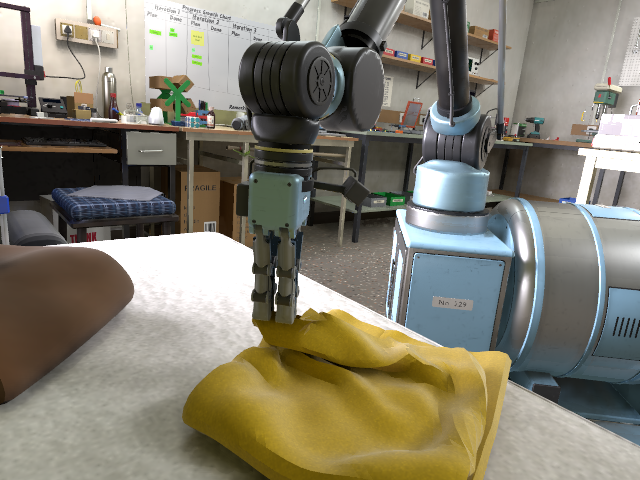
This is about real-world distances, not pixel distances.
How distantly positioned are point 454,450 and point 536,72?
5619mm

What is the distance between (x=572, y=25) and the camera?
4.75m

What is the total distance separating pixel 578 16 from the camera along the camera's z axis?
4699 millimetres

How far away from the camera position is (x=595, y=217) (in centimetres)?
102.6

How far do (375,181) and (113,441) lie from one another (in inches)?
151.04

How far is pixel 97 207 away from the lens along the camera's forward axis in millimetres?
1584

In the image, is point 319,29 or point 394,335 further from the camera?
point 319,29

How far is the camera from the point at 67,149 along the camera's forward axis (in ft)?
6.48

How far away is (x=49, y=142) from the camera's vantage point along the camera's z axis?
2013 millimetres

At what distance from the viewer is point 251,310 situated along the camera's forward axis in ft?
2.53

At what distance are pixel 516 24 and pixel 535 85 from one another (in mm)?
693

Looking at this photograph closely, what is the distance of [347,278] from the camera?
2538 mm

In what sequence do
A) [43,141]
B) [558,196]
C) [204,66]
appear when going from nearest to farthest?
[43,141], [204,66], [558,196]

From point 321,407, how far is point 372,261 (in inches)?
95.72

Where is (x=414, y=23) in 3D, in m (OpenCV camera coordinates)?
(0.797, -1.827, 3.820)

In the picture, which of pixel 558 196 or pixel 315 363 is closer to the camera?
pixel 315 363

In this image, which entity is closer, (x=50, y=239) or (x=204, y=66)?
(x=50, y=239)

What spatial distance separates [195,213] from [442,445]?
242.5cm

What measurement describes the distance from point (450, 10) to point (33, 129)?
230.2cm

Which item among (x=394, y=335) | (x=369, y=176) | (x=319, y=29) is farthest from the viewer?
(x=369, y=176)

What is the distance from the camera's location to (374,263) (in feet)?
9.38

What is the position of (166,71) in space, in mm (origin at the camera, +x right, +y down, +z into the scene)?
(-934, -1025, 2755)

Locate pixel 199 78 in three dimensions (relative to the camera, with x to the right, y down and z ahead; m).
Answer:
(-0.770, -1.032, 2.892)
